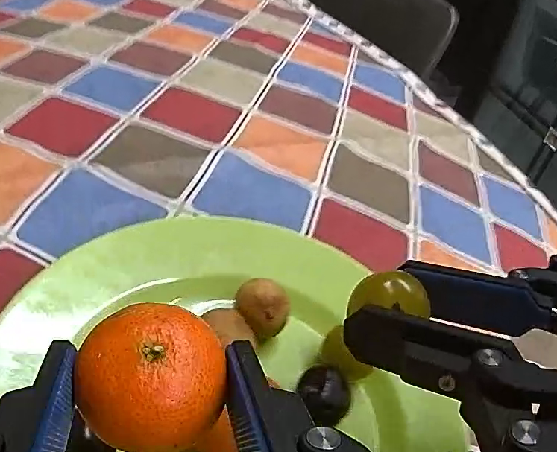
What's the additional depth of the spot at pixel x=75, y=32 compared with the spot at pixel x=537, y=318? I need it in m. Roughly is fine. Answer: 0.30 m
What's the additional depth of the spot at pixel x=373, y=331 compared with the spot at pixel x=92, y=383? I need it in m. Roughly is fine. Answer: 0.04 m
What's the additional depth of the spot at pixel x=327, y=72 compared with the spot at pixel x=455, y=211? I need it in m. Roughly is fine. Answer: 0.13 m
What's the 3D distance the spot at pixel x=327, y=72 to the spot at pixel x=75, y=32? I need it in m. Roughly is fine. Answer: 0.28 m
How far away from the viewer does the spot at pixel x=441, y=10 sit? I need it in m. Roughly is fine. Answer: 0.55 m
